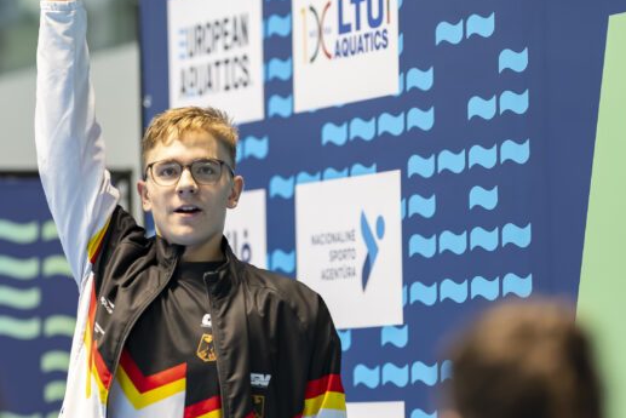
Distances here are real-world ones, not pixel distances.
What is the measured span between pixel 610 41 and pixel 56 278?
4888 mm

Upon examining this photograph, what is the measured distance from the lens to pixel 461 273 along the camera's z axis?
828 centimetres

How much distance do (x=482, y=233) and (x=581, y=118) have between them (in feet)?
1.91

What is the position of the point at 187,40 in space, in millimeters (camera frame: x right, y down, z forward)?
(-348, -466, 10023)

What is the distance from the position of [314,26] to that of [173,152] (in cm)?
215

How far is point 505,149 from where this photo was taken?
8073 millimetres

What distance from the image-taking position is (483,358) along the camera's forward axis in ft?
10.1

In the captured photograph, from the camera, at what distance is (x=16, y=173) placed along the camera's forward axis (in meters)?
12.1

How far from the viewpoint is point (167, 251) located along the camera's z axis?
713 centimetres

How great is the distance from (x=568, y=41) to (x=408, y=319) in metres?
1.08

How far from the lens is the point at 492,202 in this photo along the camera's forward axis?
814 centimetres

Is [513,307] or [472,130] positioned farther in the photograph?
[472,130]

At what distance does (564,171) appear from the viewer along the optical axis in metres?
7.77

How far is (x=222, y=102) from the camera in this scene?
9777mm

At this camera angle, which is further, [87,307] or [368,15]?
[368,15]

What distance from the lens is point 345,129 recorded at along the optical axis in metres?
9.01

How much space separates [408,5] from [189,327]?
1.89 m

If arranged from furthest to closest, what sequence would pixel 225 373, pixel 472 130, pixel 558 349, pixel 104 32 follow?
1. pixel 104 32
2. pixel 472 130
3. pixel 225 373
4. pixel 558 349

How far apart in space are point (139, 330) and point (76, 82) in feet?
1.73

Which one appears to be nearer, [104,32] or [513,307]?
[513,307]

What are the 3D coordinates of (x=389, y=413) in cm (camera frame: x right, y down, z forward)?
(18, 49, 872)

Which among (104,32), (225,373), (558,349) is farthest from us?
(104,32)

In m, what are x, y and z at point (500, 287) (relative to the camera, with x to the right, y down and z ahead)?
(0.42, 0.17, 8.08)
